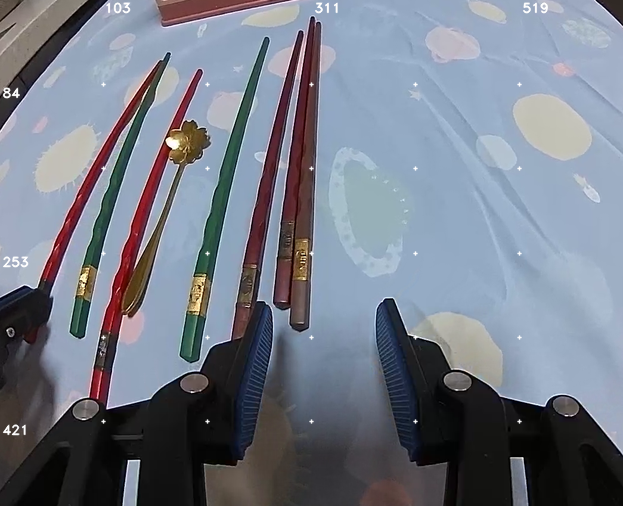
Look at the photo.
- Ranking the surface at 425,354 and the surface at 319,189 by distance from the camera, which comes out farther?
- the surface at 319,189
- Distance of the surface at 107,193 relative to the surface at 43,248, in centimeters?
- 6.0 cm
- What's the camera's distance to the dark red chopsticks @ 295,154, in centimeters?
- 19.2 cm
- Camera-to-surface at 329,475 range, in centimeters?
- 12.0 cm
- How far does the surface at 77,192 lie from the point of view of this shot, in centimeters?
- 21.1 cm
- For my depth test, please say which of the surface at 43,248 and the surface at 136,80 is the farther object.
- the surface at 136,80
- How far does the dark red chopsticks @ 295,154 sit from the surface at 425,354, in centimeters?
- 13.3 cm
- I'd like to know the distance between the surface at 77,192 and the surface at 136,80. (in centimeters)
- 11.5 cm
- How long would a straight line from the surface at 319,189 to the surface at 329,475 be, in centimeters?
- 12.9 cm
